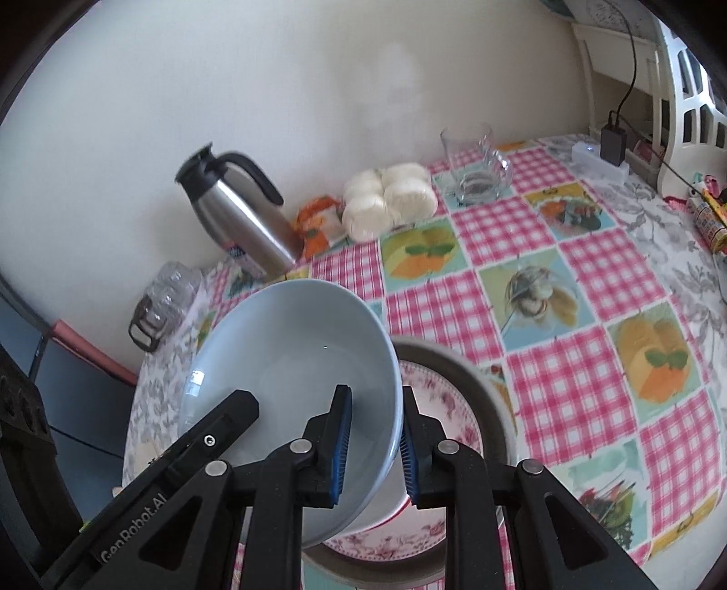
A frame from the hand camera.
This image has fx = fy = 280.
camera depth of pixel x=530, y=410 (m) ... 0.226
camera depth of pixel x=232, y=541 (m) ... 0.051
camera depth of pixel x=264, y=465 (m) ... 0.067
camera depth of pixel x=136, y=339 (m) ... 0.541
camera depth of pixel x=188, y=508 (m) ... 0.049
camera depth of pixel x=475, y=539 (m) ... 0.042
